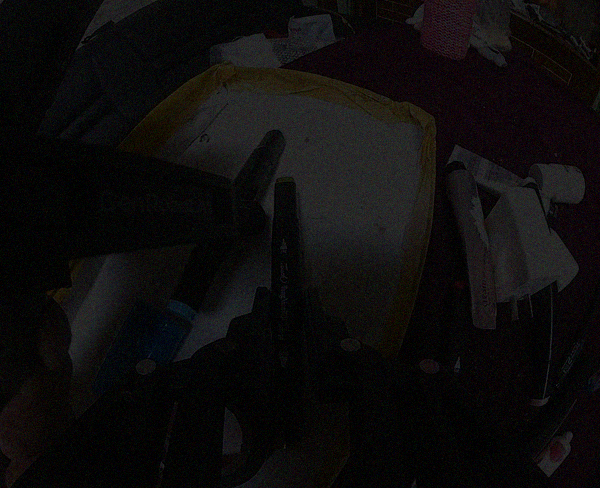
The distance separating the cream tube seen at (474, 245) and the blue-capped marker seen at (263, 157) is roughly 144 millimeters.
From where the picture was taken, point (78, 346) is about 117 millimeters away.
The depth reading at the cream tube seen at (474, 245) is 127 millimeters.
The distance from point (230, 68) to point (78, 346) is 243 millimeters.
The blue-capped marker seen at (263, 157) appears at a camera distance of 163 millimeters.
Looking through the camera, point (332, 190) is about 167 millimeters away.
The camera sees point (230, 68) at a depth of 175 millimeters.
